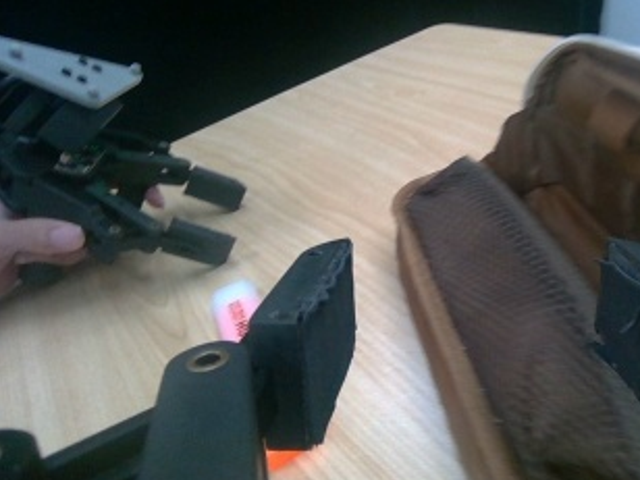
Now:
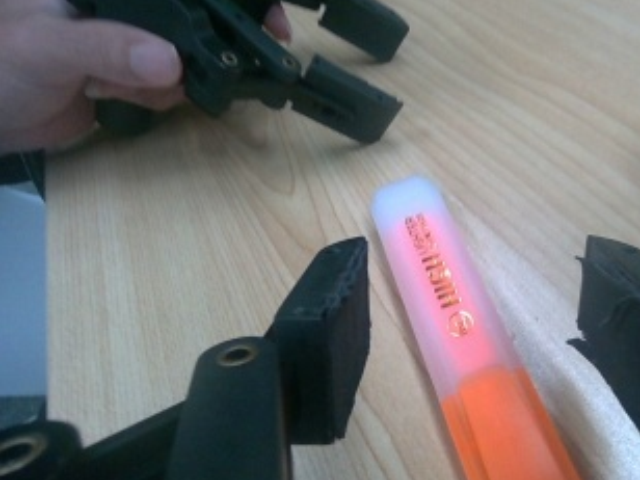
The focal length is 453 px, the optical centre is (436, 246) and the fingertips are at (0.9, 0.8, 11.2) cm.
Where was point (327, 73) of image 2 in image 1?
[181, 227]
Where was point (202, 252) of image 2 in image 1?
[102, 352]
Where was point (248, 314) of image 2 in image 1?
[134, 382]
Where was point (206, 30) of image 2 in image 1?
[99, 215]
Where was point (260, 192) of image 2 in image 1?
[144, 307]
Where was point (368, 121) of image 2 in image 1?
[213, 252]
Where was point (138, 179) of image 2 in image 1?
[52, 314]
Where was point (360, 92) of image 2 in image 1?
[204, 236]
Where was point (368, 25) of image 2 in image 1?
[217, 190]
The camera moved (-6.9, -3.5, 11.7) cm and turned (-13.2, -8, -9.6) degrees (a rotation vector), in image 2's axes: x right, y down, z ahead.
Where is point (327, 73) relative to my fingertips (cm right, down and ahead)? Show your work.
Match in image 1: (181, 227)
Lens distortion: small
Corrected for the turn = (181, 227) rotated by (13.2, 8, 9.6) degrees = (264, 88)
Shift in x = 264 - 327 = -63 px
Pixels from centre = 264 - 436 = -172 px
Depth = (focal length * move right - pixels from centre * move ahead) / shift = (453 * (-6.9) - (-172) * 11.7) / (-63) = (-3125.7 - (-2012.4)) / (-63) = -1113.3 / (-63) = 17.7 cm
Right of the camera = (x - centre x) * depth / focal length = (327 - 436) * 17.7 / 453 = -4.3 cm
Down from the camera = (y - centre y) * depth / focal length = (73 - 246) * 17.7 / 453 = -6.8 cm
Offset = (right, down, depth) - fingertips = (-4.3, -6.8, 17.7) - (0.9, 0.8, 11.2) = (-5.2, -7.6, 6.5) cm
Is that point where the fingertips would close? no
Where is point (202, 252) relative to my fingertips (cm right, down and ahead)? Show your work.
Match in image 1: (102, 352)
Lens distortion: small
Corrected for the turn = (102, 352) rotated by (13.2, 8, 9.6) degrees = (191, 195)
Shift in y = 195 - 252 = -57 px
Pixels from centre = 195 - 246 = -51 px
Depth = (focal length * move down - pixels from centre * move ahead) / shift = (453 * (-3.5) - (-51) * 11.7) / (-57) = (-1585.5 - (-596.7)) / (-57) = -988.8 / (-57) = 17.3 cm
Right of the camera = (x - centre x) * depth / focal length = (202 - 436) * 17.3 / 453 = -8.9 cm
Down from the camera = (y - centre y) * depth / focal length = (252 - 246) * 17.3 / 453 = 0.2 cm
Offset = (right, down, depth) - fingertips = (-8.9, 0.2, 17.3) - (0.9, 0.8, 11.2) = (-9.8, -0.6, 6.1) cm
Is that point where the fingertips would close? no
